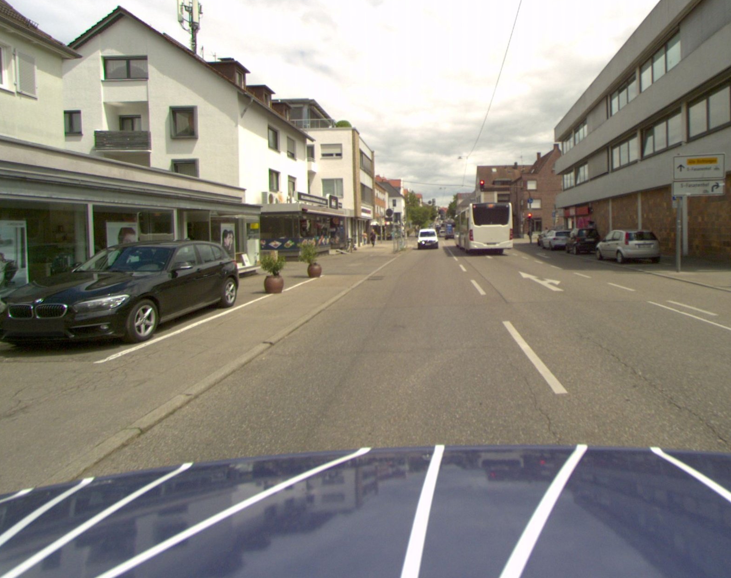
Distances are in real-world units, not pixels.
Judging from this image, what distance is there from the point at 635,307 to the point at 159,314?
8.70 metres

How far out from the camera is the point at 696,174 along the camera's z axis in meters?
11.4

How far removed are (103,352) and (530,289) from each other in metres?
9.11

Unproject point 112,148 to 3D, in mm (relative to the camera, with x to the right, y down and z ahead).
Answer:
(-12281, -7138, 22891)

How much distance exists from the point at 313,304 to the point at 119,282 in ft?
13.3

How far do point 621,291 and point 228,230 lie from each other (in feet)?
39.4

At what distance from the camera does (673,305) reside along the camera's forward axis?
26.3 ft

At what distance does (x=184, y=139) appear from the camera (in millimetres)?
23045

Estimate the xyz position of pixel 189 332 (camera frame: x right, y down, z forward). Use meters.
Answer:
(-2.93, 0.69, 8.16)

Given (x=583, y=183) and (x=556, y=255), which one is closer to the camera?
(x=556, y=255)

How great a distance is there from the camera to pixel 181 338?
7.65 metres

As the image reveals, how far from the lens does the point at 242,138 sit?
22418 millimetres

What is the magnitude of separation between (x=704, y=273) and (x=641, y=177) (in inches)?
368

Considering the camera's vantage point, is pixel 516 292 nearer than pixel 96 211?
No

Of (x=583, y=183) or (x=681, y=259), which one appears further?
(x=583, y=183)

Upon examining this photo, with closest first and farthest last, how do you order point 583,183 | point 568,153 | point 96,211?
point 96,211 → point 583,183 → point 568,153

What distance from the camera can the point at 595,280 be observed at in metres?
12.6

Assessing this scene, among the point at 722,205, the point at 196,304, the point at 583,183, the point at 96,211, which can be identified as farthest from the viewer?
the point at 583,183

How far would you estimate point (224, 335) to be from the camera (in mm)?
7750

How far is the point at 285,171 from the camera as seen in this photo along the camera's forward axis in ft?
94.7

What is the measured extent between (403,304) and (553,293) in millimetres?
3874

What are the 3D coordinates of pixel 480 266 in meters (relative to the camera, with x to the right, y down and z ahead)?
(5.29, -1.01, 18.41)

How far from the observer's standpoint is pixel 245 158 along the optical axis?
902 inches
